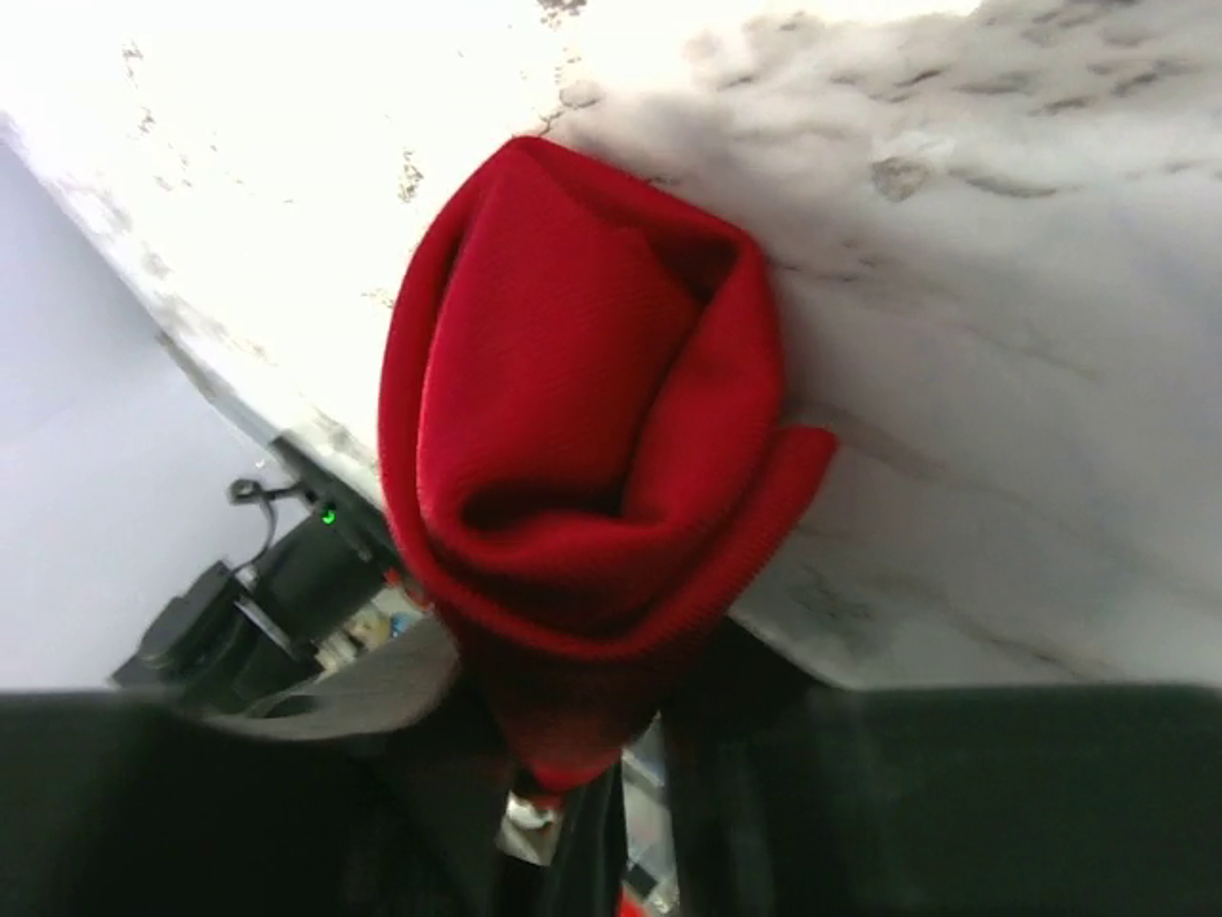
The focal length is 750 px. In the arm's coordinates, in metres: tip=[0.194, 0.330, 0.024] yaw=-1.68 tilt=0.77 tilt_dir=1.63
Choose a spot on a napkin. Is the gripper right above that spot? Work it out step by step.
Napkin: pixel (571, 421)
Where the gripper would land: (624, 524)
Offset right in the image ≈ 0.014 m (measured parallel to the ground, though from here the point appears left of the landing spot)
Offset up in the image ≈ 0.073 m
Image right, in the arm's axes = (cos(yaw), sin(yaw)) = (cos(-1.68), sin(-1.68)) = (-0.109, -0.994)
Image up, in the arm's axes = (-sin(yaw), cos(yaw)) = (0.994, -0.109)
Move = offset right * image right + offset up * image up = 0.014 * (-0.109, -0.994) + 0.073 * (0.994, -0.109) = (0.071, -0.022) m
Target = tip + move = (0.194, 0.330) + (0.071, -0.022) = (0.265, 0.308) m
Distance to move = sqrt(0.071^2 + (-0.022)^2) = 0.074 m
Lined up (within 0.02 m)? 0.074 >= 0.02, so no
